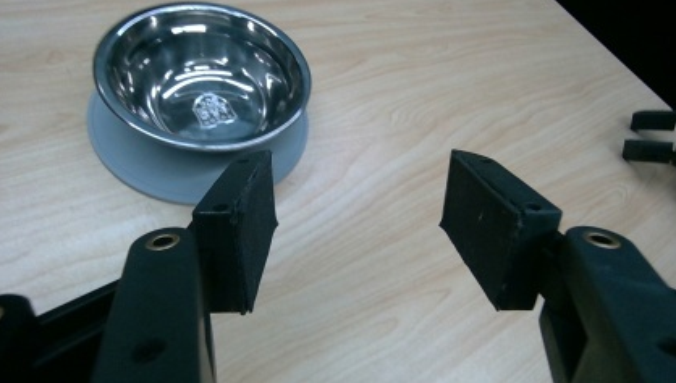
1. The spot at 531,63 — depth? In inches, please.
17.4
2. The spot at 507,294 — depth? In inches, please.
3.3
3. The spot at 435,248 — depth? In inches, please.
10.7
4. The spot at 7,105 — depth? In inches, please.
9.4
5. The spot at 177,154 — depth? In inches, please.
9.8
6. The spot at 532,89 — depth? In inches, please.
16.3
